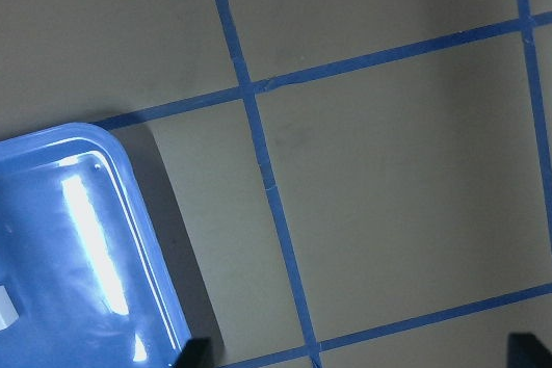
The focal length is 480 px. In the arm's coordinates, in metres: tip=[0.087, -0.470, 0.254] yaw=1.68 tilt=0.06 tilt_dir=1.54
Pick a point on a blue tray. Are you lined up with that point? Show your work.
Blue tray: at (98, 335)
Where the gripper would land: (317, 203)
Gap right in the picture ≈ -0.195 m
Gap up in the picture ≈ -0.111 m
Picture right, in the arm's axes = (cos(yaw), sin(yaw)) = (cos(1.68), sin(1.68)) = (-0.109, 0.994)
Picture up, in the arm's axes = (-sin(yaw), cos(yaw)) = (-0.994, -0.109)
Move = gap right * picture right + gap up * picture up = -0.195 * (-0.109, 0.994) + (-0.111) * (-0.994, -0.109) = (0.132, -0.182) m
New position = tip + move = (0.087, -0.470) + (0.132, -0.182) = (0.219, -0.652) m
Length of the move = sqrt(0.132^2 + (-0.182)^2) = 0.225 m
Lined up (within 0.02 m)? 0.225 >= 0.02, so no
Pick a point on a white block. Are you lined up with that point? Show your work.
White block: at (1, 312)
Where the gripper would land: (317, 203)
Gap right in the picture ≈ -0.263 m
Gap up in the picture ≈ -0.079 m
Picture right, in the arm's axes = (cos(yaw), sin(yaw)) = (cos(1.68), sin(1.68)) = (-0.109, 0.994)
Picture up, in the arm's axes = (-sin(yaw), cos(yaw)) = (-0.994, -0.109)
Move = gap right * picture right + gap up * picture up = -0.263 * (-0.109, 0.994) + (-0.079) * (-0.994, -0.109) = (0.107, -0.253) m
New position = tip + move = (0.087, -0.470) + (0.107, -0.253) = (0.194, -0.723) m
Length of the move = sqrt(0.107^2 + (-0.253)^2) = 0.275 m
Lined up (within 0.02 m)? 0.275 >= 0.02, so no
